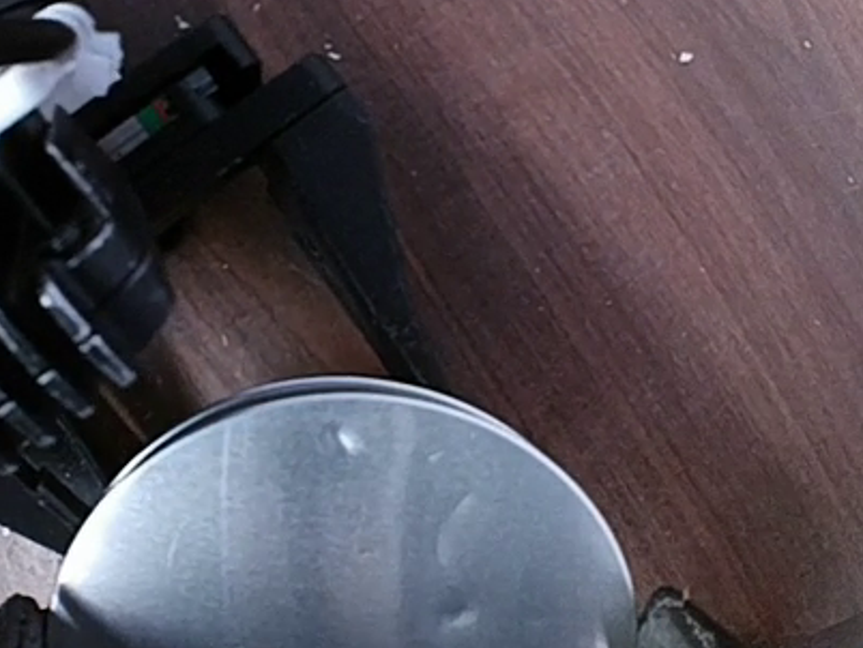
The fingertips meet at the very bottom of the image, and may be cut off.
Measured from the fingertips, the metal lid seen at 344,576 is 1 cm away.
